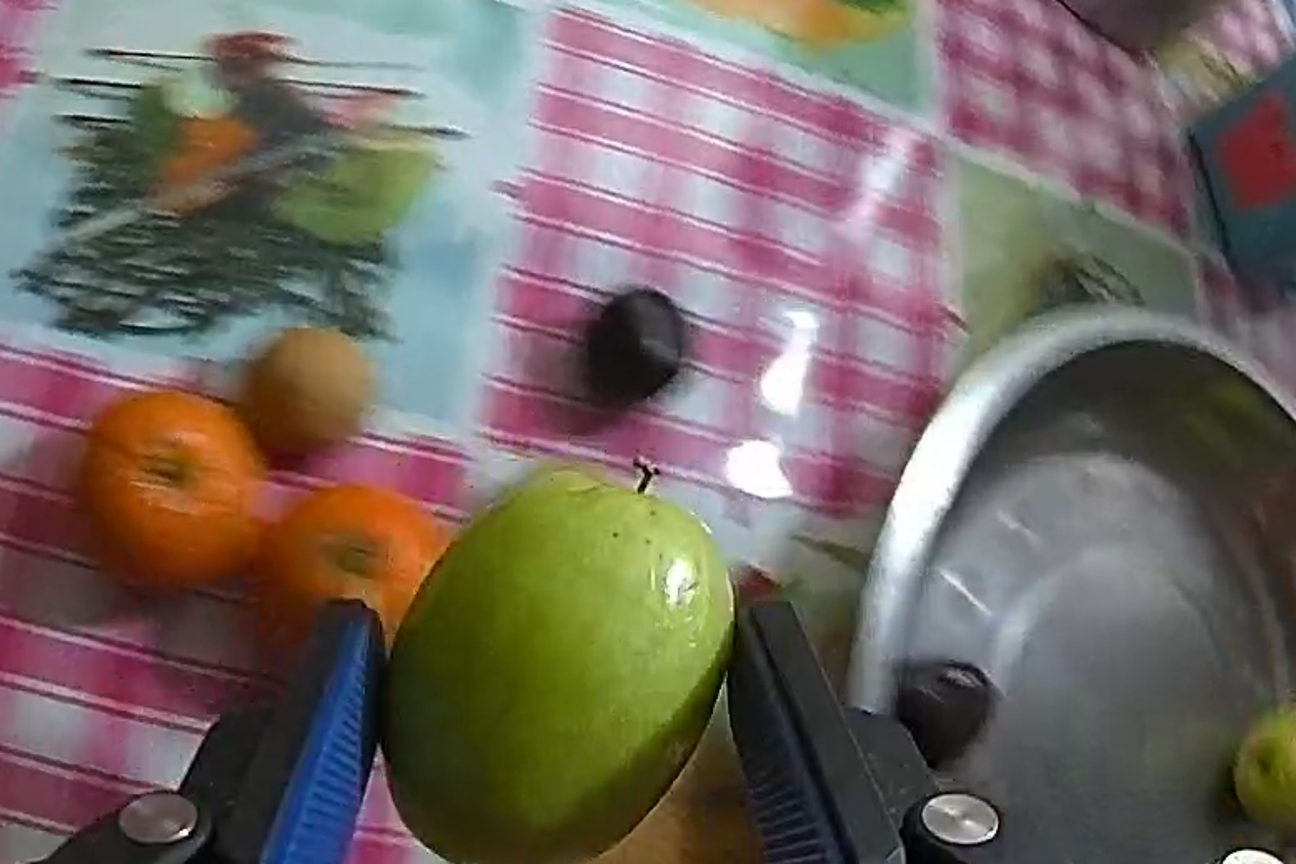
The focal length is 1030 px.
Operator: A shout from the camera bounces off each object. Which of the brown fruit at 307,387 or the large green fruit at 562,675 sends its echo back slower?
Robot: The brown fruit
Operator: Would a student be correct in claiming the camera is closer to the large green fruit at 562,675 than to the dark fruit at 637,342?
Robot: Yes
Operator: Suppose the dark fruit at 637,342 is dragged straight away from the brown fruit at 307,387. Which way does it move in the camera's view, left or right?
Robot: Right
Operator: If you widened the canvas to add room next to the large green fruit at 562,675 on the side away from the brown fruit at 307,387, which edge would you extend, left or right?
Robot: Right
